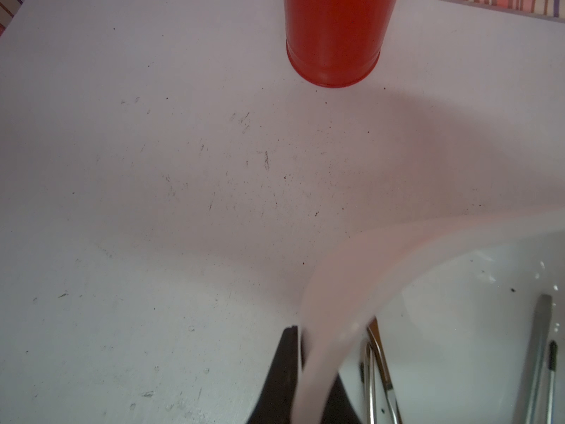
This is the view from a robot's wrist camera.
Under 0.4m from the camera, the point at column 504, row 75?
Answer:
Yes.
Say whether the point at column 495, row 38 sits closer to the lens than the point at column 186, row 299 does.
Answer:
No.
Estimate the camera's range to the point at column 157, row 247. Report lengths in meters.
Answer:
0.20m.
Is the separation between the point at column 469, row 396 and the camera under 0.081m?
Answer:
No.
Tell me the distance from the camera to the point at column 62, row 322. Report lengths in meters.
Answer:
0.19m.
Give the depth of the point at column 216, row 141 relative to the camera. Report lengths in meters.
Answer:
0.22m.
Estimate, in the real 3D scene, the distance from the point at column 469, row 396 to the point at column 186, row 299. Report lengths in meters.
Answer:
0.21m.
